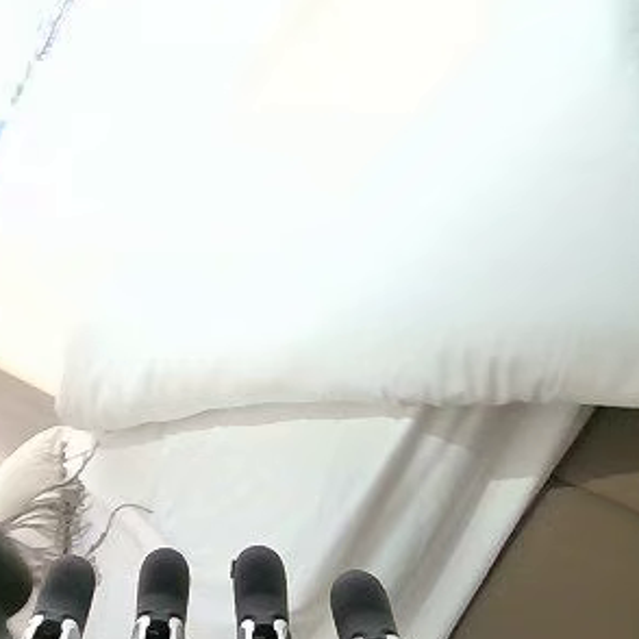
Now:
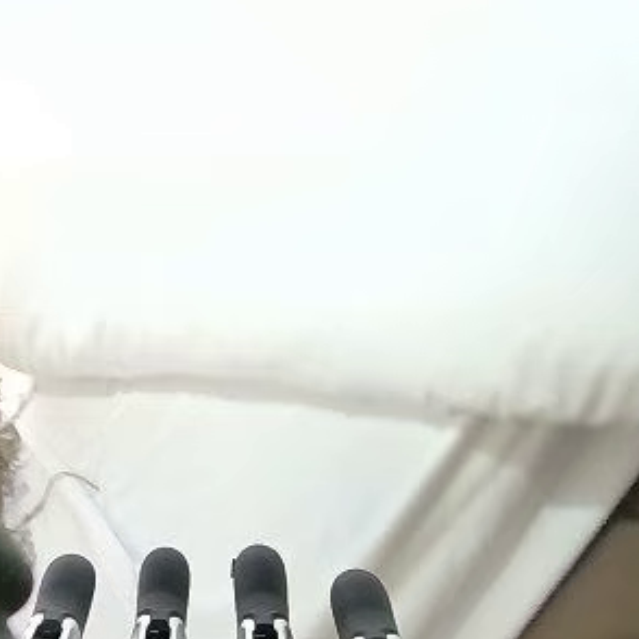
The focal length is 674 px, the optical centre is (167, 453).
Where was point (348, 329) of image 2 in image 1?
[327, 352]
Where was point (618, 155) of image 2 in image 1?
[495, 215]
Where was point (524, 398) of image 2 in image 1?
[447, 385]
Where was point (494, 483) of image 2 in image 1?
[443, 464]
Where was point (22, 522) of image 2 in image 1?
[88, 552]
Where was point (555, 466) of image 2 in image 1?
[495, 444]
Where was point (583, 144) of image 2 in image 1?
[473, 209]
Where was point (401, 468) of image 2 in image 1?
[372, 452]
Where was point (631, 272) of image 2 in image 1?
[506, 292]
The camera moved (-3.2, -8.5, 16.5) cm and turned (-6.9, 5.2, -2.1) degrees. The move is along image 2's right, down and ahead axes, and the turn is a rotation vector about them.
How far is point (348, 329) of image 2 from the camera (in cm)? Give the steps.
Same point in image 1: (327, 352)
Lens distortion: small
Without the rotation = (327, 352) rotated by (6.9, -5.2, 2.1) degrees = (272, 275)
Shift in x = 272 - 348 = -76 px
Pixels from centre = 272 - 167 = 105 px
Depth = (focal length × move right - pixels from centre × move ahead) / shift = (674 × (-3.2) - 105 × 16.5) / (-76) = (-2156.8 - 1732.5) / (-76) = -3889.3 / (-76) = 51.2 cm
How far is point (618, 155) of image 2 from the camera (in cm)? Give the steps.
Same point in image 1: (495, 215)
Lens distortion: too large to triangulate
Depth ≈ 40.5 cm
